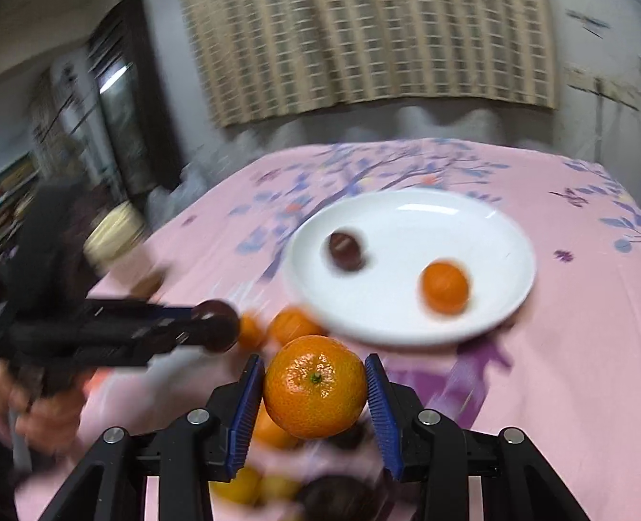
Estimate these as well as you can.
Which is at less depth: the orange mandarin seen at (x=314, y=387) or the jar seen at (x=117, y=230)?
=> the orange mandarin
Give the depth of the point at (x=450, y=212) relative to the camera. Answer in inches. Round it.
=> 14 inches
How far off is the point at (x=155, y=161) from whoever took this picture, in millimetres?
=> 1390 millimetres
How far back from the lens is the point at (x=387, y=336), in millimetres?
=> 194 millimetres
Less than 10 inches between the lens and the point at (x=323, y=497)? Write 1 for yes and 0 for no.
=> 1
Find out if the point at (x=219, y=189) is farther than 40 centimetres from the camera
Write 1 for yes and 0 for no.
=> 1
